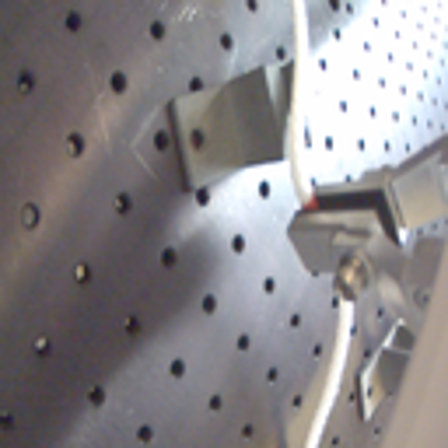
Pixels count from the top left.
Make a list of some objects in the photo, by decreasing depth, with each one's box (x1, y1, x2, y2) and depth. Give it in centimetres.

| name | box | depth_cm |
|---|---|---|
| metal bracket | [357, 318, 413, 420] | 23.2 |
| metal bracket | [168, 66, 290, 189] | 15.2 |
| white cable | [287, 0, 315, 206] | 13.4 |

